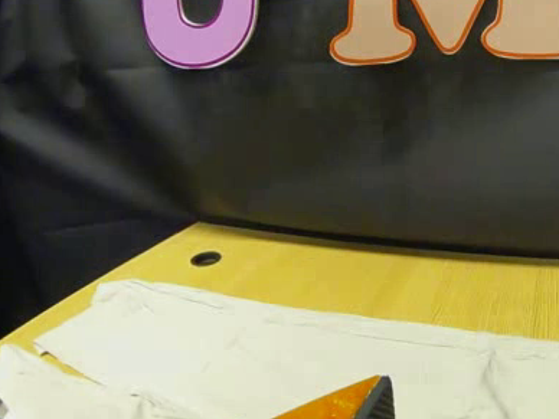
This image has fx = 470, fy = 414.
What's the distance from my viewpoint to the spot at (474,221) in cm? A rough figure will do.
approximately 62 centimetres

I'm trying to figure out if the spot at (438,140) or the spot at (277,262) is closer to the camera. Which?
the spot at (438,140)

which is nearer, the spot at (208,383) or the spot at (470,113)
the spot at (208,383)

